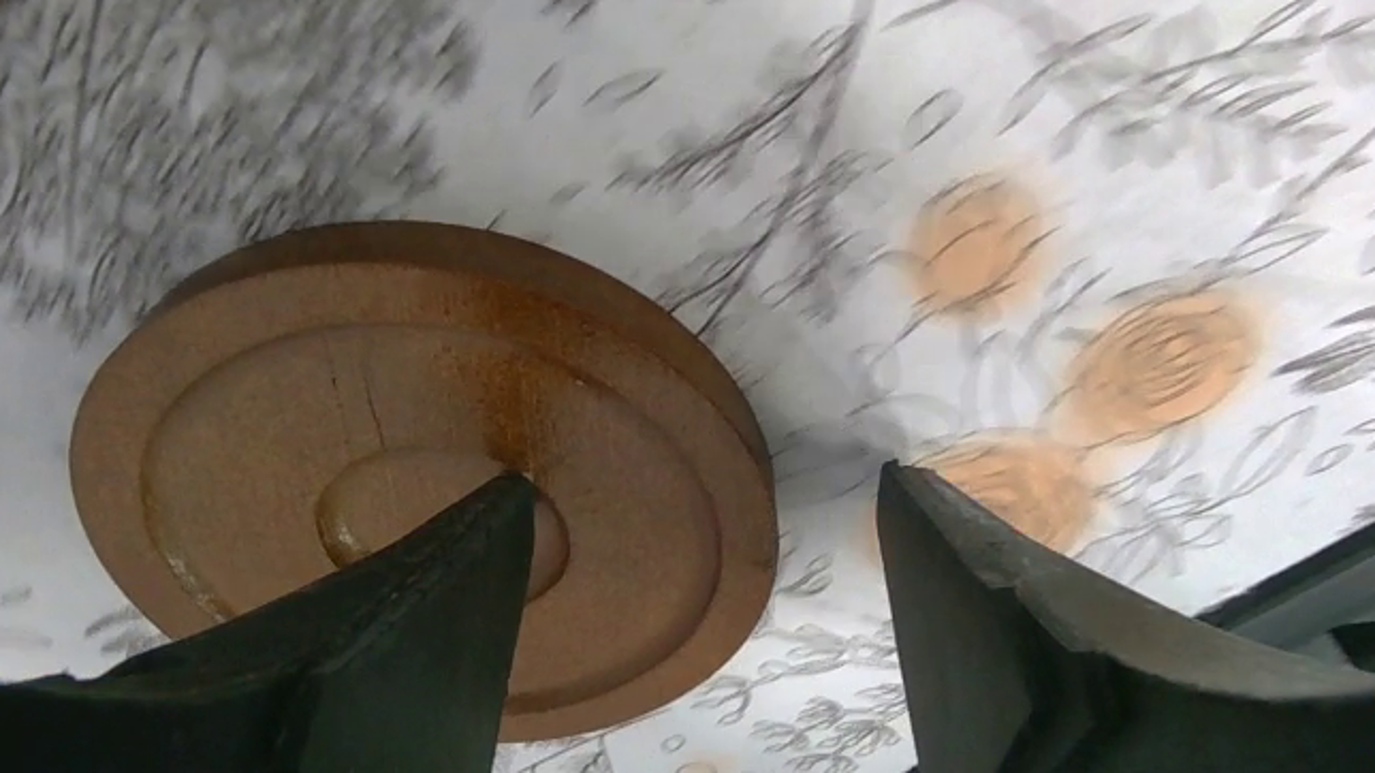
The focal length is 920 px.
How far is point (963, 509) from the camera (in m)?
0.12
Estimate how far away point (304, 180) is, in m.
0.12
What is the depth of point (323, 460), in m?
0.14
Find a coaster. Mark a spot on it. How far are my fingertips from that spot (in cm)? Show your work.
Where the fingertips would meet: at (714, 488), depth ≈ 14.9 cm
Coaster: at (310, 428), depth ≈ 13.2 cm
Forward = object depth - fingertip depth = 13.2 - 14.9 = -1.7 cm
Right of the fingertips ≈ -5.8 cm
Down from the fingertips ≈ -1.1 cm
Straight-line distance = √(forward² + right² + down²) = √((-1.7)² + (-5.8)² + (-1.1)²) = 6.1 cm
